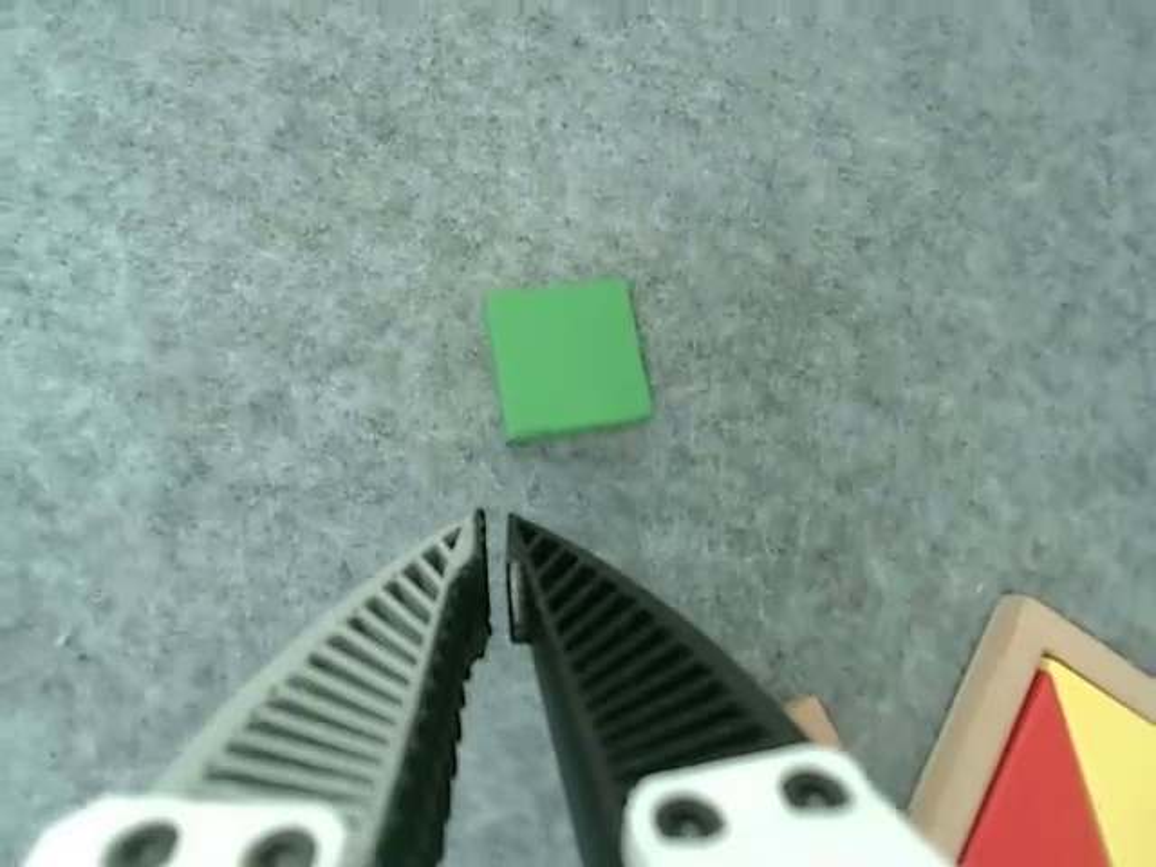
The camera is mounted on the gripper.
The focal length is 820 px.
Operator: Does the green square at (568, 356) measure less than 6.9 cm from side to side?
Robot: Yes.
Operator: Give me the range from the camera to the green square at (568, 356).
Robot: 17.3 cm.
